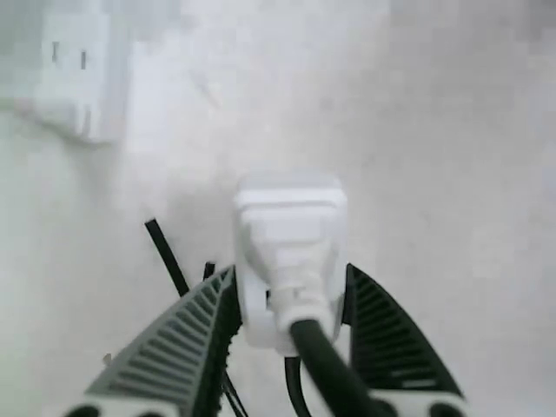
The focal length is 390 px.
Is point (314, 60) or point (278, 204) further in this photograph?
point (314, 60)

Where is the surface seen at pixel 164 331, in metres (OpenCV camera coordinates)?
(-0.028, 0.030, 0.096)

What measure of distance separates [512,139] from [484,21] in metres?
0.05

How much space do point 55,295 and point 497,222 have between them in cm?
22.5

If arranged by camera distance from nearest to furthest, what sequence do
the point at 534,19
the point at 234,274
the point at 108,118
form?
the point at 234,274
the point at 534,19
the point at 108,118

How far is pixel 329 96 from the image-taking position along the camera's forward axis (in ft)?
0.57

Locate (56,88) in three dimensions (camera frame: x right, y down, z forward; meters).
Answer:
(-0.107, -0.059, 0.190)

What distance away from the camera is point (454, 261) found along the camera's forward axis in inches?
7.08

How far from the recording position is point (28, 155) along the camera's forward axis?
0.20 meters

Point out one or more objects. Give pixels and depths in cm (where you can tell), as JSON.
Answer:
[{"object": "white outlet socket", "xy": [75, 78], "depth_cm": 18.8}, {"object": "white two-prong plug", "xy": [290, 251]}, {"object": "tabletop", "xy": [434, 129], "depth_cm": 17.2}, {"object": "thin black strip", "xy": [164, 256], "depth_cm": 19.7}]

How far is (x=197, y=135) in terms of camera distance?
18.5 centimetres

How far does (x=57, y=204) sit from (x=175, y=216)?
6.3cm

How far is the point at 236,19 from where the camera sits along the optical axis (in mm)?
173

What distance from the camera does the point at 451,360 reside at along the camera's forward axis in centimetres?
18.8

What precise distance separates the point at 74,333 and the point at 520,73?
251mm

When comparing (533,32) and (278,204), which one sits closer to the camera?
(278,204)

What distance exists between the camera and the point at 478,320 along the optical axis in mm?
183

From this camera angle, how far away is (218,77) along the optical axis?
0.18 m
